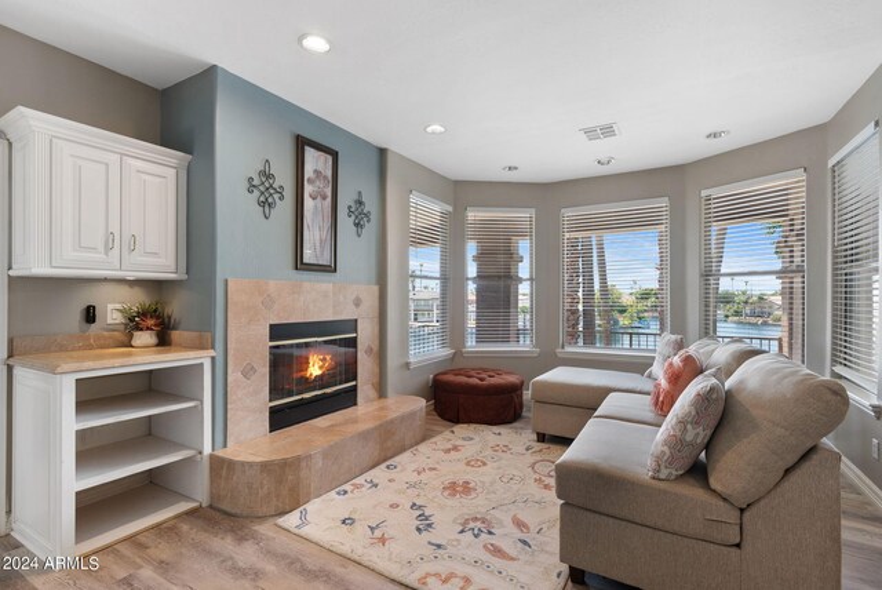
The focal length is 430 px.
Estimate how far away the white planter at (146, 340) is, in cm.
268.8
